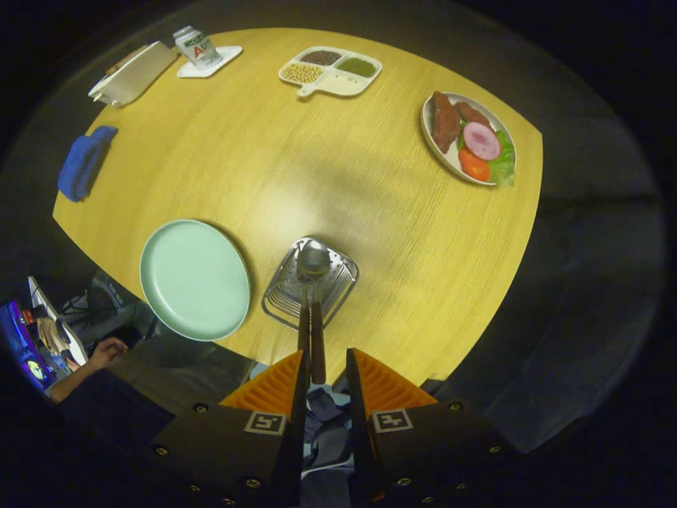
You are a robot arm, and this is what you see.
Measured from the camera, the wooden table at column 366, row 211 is 12.0 in away.
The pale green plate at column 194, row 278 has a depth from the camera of 11.8 in.
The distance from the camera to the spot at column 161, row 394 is 8.7 in.
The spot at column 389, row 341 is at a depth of 13.0 in.
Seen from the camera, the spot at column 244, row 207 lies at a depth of 11.7 in.
